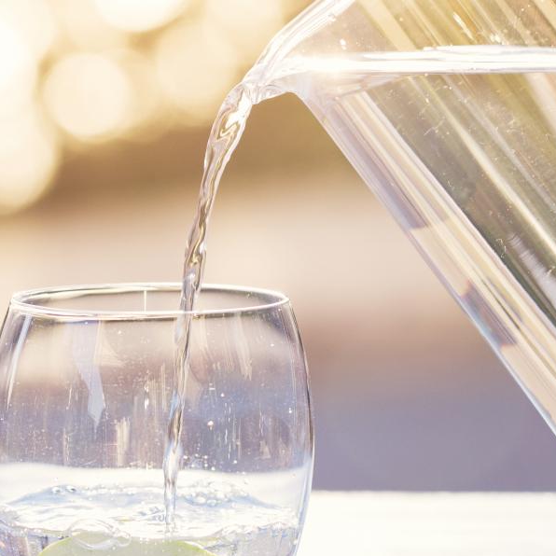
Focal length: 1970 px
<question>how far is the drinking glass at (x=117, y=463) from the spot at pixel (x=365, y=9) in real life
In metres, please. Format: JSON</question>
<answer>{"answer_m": 0.137}</answer>
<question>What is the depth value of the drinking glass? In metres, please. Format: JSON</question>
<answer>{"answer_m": 0.518}</answer>
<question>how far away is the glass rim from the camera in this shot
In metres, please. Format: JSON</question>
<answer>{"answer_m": 0.572}</answer>
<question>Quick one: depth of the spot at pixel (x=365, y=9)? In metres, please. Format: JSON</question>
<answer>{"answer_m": 0.523}</answer>
